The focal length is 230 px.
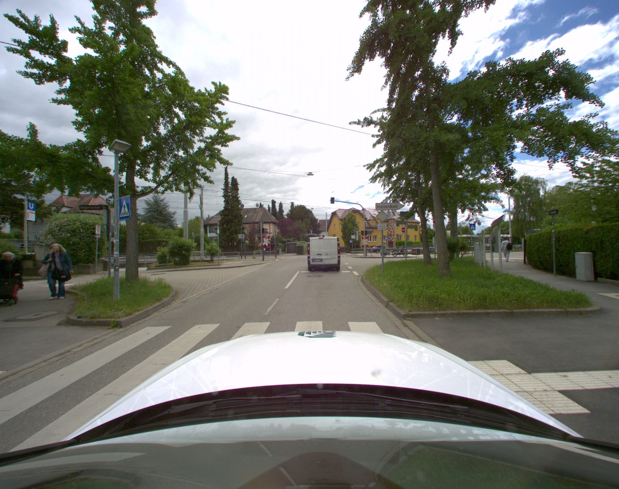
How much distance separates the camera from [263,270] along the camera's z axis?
14.2 metres

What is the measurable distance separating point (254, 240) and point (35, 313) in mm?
41999

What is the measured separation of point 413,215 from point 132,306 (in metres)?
13.5

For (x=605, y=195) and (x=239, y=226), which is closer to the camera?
(x=605, y=195)

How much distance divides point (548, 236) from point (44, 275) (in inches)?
761

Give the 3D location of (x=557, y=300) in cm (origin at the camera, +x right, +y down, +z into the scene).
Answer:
(495, 115, 471)

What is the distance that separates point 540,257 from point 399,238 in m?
52.8

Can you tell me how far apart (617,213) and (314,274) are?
20845 millimetres

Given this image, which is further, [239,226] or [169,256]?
[239,226]

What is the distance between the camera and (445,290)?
5.04 meters

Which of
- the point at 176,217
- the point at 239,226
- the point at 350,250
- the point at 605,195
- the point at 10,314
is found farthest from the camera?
the point at 176,217

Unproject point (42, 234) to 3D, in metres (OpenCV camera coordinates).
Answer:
(-16.82, -0.52, 14.34)

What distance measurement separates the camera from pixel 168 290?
7225 millimetres

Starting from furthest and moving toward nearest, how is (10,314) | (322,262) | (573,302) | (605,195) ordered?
1. (605,195)
2. (322,262)
3. (10,314)
4. (573,302)

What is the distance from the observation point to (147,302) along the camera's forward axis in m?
5.84

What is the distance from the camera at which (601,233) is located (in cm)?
765

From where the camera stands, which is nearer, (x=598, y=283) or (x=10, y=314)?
(x=10, y=314)

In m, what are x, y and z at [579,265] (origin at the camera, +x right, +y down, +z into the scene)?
(9.51, 0.78, 8.29)

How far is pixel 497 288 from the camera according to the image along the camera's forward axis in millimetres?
5211

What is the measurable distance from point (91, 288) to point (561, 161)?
14.4 meters

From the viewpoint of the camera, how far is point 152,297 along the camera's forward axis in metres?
6.30

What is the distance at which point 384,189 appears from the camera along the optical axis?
1535 centimetres

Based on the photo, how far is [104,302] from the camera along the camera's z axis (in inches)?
217
